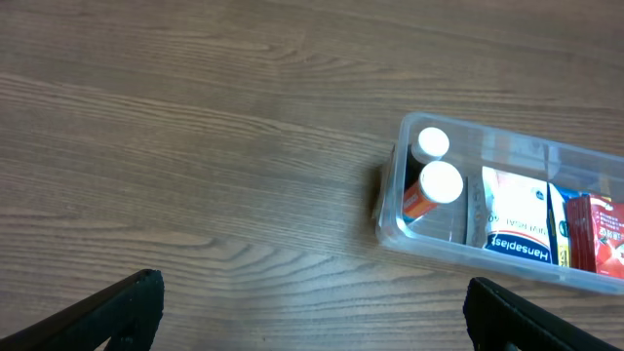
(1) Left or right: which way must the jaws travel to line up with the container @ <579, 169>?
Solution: right
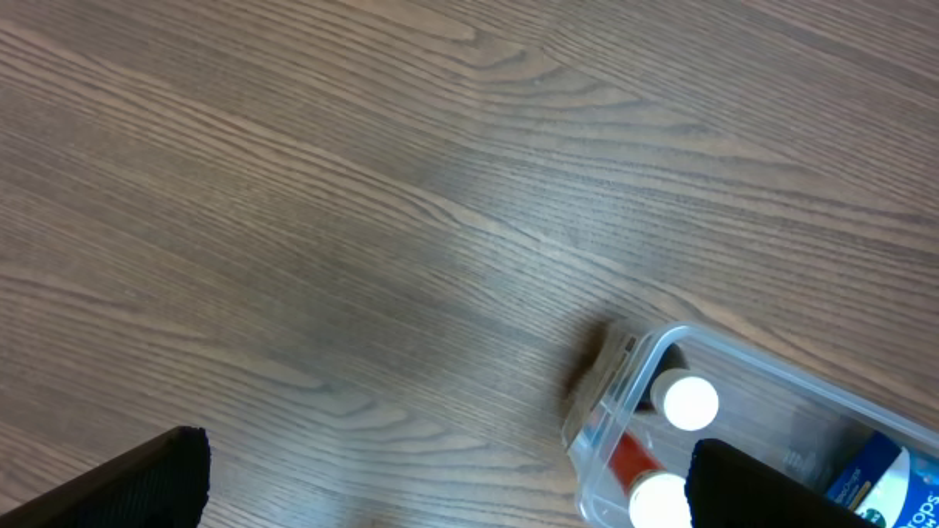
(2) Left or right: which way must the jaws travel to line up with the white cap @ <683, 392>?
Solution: right
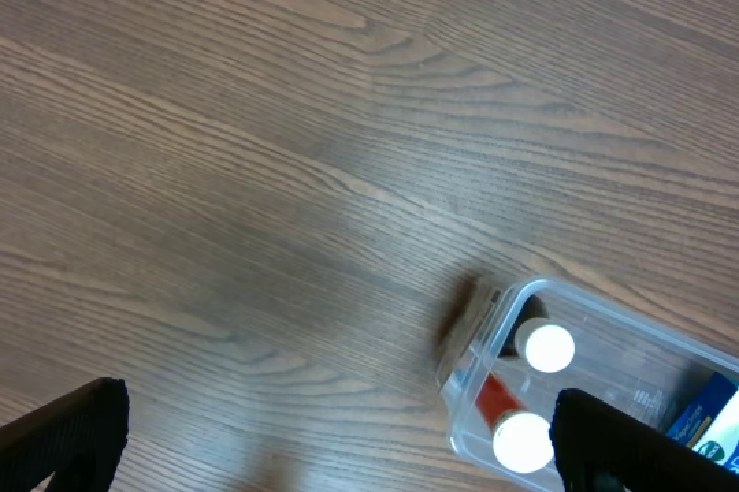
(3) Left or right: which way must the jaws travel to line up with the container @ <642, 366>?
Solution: right
